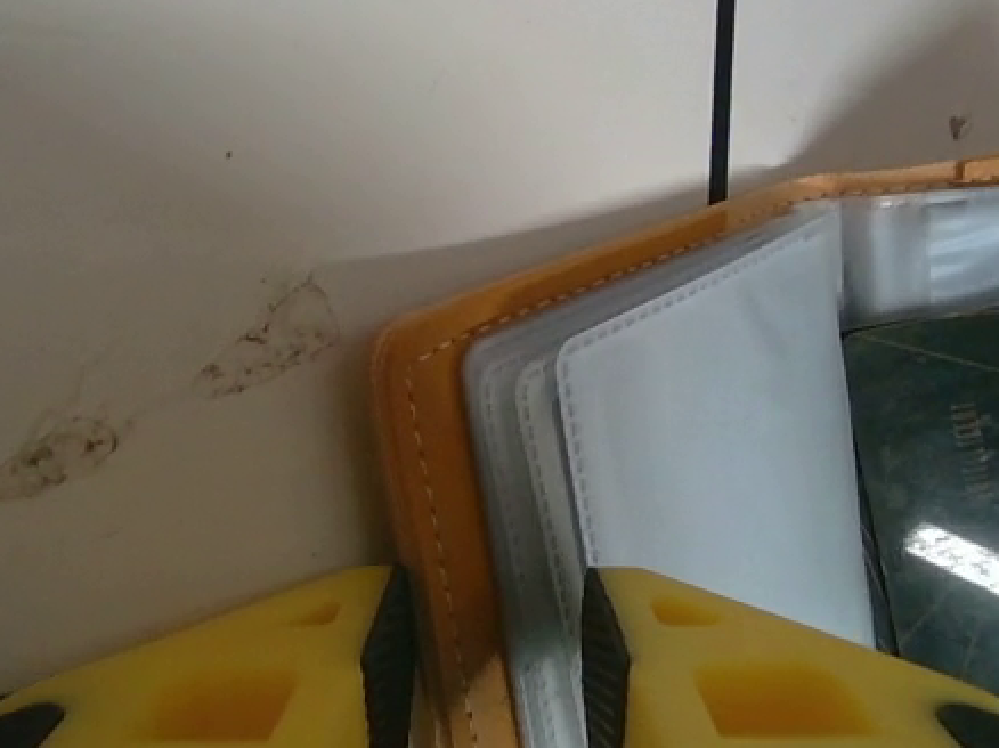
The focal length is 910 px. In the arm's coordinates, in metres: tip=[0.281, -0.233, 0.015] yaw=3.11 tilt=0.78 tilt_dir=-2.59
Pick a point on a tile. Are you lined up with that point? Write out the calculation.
Tile: pixel (55, 459)
Spot straight below the gripper: (497, 607)
Offset right in the picture ~ -0.040 m
Offset up in the picture ~ 0.021 m
Picture right, in the arm's axes = (cos(yaw), sin(yaw)) = (cos(3.11), sin(3.11)) = (-1.000, 0.032)
Picture up, in the arm's axes = (-sin(yaw), cos(yaw)) = (-0.032, -1.000)
Move = offset right * picture right + offset up * picture up = -0.040 * (-1.000, 0.032) + 0.021 * (-0.032, -1.000) = (0.039, -0.022) m
New position = tip + move = (0.281, -0.233) + (0.039, -0.022) = (0.320, -0.255) m
Length of the move = sqrt(0.039**2 + (-0.022)**2) = 0.045 m
Lined up (within 0.02 m)? 0.045 >= 0.02, so no
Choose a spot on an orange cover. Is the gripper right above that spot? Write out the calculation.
Orange cover: pixel (432, 434)
Spot straight below the gripper: (497, 607)
Offset right in the picture ~ -0.008 m
Offset up in the picture ~ 0.019 m
Picture right, in the arm's axes = (cos(yaw), sin(yaw)) = (cos(3.11), sin(3.11)) = (-1.000, 0.032)
Picture up, in the arm's axes = (-sin(yaw), cos(yaw)) = (-0.032, -1.000)
Move = offset right * picture right + offset up * picture up = -0.008 * (-1.000, 0.032) + 0.019 * (-0.032, -1.000) = (0.007, -0.019) m
New position = tip + move = (0.281, -0.233) + (0.007, -0.019) = (0.288, -0.252) m
Length of the move = sqrt(0.007**2 + (-0.019)**2) = 0.02025 m
Lined up (within 0.02 m)? 0.02025 >= 0.02, so no
